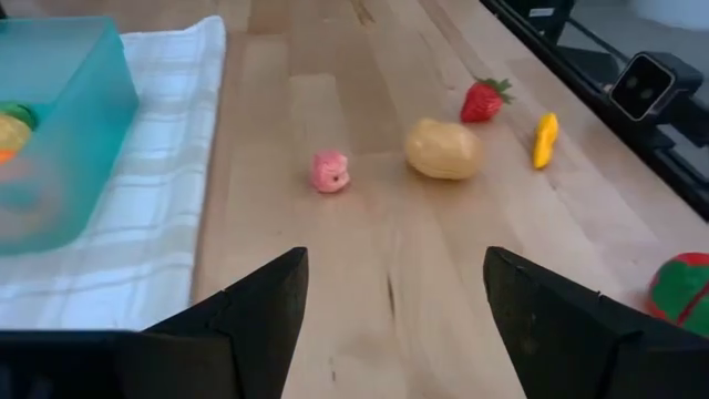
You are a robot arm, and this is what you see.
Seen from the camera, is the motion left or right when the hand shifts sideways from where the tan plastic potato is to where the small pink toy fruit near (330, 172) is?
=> left
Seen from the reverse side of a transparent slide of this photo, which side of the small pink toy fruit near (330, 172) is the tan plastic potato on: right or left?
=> left
